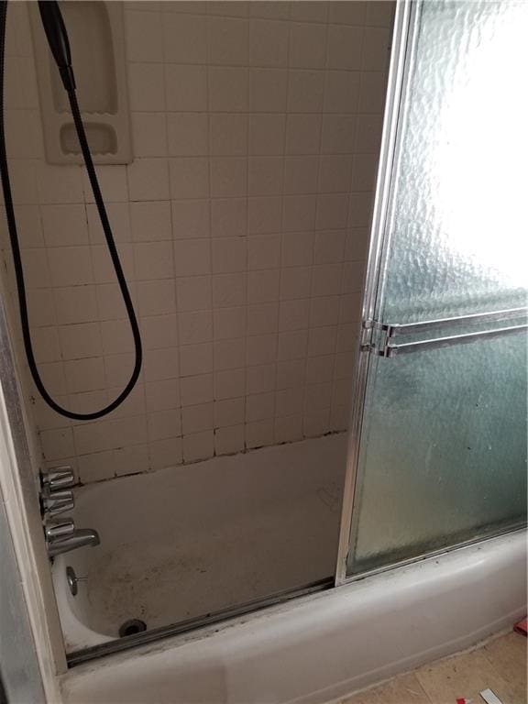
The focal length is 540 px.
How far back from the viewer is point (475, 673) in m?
1.41

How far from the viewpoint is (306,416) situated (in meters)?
1.94

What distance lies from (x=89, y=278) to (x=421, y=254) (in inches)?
34.9

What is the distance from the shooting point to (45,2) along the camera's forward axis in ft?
2.75

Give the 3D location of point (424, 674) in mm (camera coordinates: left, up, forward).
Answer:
(-420, -842, 1400)

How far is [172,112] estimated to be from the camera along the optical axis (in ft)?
4.57

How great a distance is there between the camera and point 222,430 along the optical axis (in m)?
1.82

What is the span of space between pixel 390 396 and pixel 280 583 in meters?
0.81

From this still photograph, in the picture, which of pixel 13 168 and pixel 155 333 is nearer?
pixel 13 168

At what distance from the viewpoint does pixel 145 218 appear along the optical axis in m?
1.46

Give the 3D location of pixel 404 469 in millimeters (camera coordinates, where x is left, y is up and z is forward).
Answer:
(-341, -286, 1301)

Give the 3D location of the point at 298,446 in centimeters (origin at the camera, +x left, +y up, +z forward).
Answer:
(-12, -34, 194)

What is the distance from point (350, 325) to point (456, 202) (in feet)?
2.77

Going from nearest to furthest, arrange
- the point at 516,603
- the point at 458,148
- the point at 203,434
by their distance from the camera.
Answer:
the point at 458,148, the point at 516,603, the point at 203,434

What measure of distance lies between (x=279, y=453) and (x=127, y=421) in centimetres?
56

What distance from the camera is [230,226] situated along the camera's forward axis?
1.57 m

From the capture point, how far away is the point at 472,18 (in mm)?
921

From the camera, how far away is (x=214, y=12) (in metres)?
1.35

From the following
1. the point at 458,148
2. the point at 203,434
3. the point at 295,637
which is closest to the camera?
the point at 458,148

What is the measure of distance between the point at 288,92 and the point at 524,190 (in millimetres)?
731

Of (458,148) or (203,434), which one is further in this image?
(203,434)

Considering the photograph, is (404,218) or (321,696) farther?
(321,696)

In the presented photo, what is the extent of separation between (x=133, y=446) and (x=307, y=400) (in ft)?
2.04
